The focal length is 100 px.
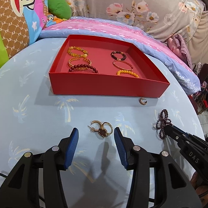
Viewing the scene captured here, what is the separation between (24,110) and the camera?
0.423ft

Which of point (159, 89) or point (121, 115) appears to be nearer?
point (121, 115)

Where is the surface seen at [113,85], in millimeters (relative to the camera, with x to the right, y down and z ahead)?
(16, -31, 166)

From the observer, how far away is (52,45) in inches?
11.79

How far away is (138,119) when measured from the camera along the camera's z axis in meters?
0.173

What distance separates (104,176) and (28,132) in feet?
0.415

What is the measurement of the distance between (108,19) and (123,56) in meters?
0.997

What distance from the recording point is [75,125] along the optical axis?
0.457ft

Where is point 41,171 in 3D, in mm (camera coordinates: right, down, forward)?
(-78, 89, 86)

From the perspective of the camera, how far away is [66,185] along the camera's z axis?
0.278ft

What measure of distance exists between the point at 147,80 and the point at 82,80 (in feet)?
0.373

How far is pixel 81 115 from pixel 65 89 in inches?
2.04

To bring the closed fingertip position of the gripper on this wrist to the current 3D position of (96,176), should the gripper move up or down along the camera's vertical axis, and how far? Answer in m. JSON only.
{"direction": "down", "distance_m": 0.059}

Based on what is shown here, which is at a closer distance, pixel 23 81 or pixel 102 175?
pixel 102 175

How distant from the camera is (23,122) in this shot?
116 mm

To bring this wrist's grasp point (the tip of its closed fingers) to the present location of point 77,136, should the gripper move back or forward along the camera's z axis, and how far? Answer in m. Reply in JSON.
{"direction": "back", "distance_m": 0.019}

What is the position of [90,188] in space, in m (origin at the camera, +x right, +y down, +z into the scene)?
(-0.014, 0.106, 0.090)

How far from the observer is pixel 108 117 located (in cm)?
16.1

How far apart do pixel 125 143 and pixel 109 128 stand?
0.063m

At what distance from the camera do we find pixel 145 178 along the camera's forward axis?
0.148 feet

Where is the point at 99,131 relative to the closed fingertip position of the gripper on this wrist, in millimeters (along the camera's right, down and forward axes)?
(5, 6, 10)

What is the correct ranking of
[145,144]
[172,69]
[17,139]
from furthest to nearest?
[172,69], [145,144], [17,139]

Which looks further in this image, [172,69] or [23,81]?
[172,69]

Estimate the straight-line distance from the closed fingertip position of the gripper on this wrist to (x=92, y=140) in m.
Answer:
0.018

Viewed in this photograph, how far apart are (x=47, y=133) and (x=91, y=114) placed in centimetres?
7.6

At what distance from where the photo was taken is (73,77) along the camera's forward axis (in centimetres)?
13.7

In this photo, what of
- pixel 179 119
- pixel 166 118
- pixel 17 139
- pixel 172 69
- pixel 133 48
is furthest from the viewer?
pixel 172 69
